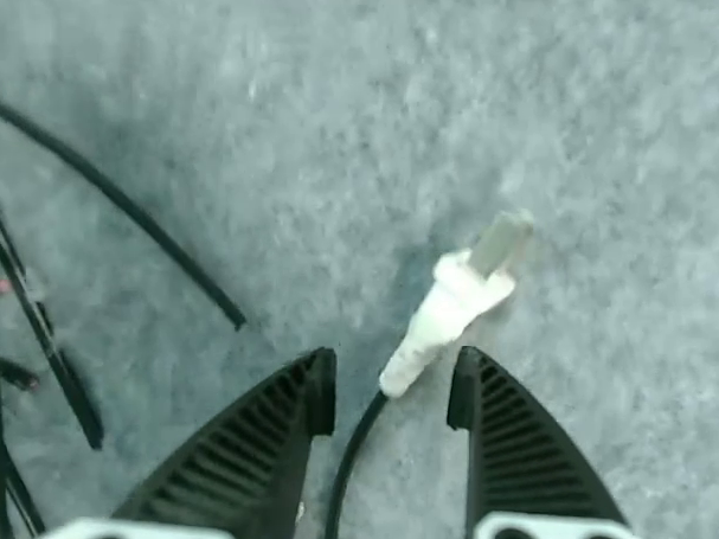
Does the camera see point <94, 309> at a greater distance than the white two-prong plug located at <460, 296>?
yes

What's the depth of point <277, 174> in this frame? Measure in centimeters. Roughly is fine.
13 centimeters

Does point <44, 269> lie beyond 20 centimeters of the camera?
no

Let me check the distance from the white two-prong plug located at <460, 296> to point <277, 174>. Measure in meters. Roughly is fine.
0.05 meters

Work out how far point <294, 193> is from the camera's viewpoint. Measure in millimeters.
135 millimeters

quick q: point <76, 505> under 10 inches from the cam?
yes

